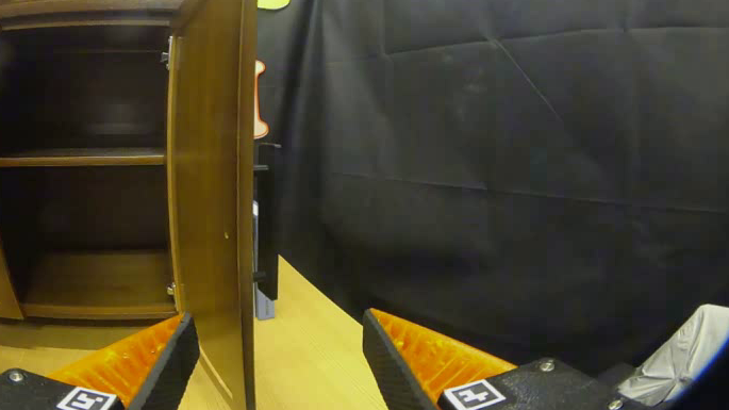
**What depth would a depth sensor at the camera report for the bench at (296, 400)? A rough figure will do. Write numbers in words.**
sixteen inches

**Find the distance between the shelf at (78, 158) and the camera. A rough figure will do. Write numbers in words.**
twelve inches

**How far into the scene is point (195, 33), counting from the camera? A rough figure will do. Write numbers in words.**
ten inches

